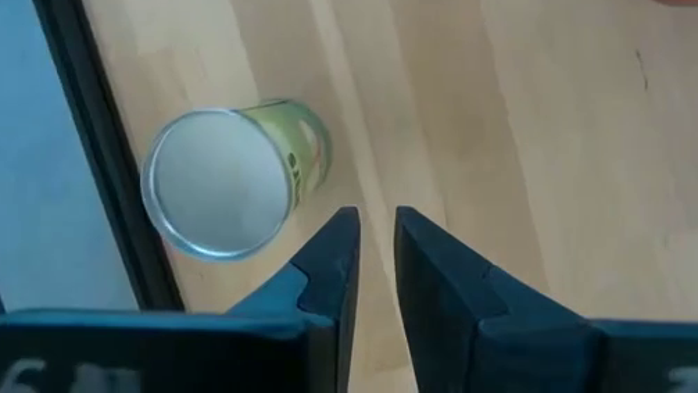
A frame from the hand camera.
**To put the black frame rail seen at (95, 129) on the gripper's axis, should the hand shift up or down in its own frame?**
down

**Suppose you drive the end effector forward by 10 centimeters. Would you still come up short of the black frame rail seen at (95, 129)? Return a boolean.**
true

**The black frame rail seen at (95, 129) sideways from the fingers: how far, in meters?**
0.167 meters left

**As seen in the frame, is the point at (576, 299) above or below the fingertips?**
below

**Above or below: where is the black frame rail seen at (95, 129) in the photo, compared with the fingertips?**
above

